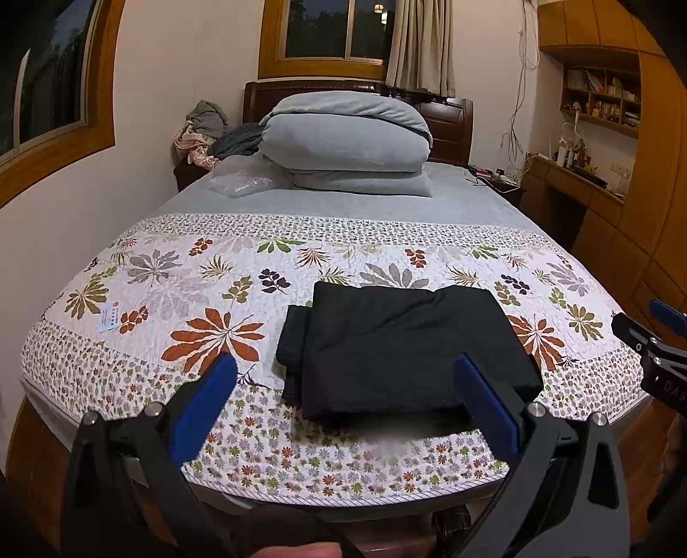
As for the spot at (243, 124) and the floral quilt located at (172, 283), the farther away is the spot at (243, 124).
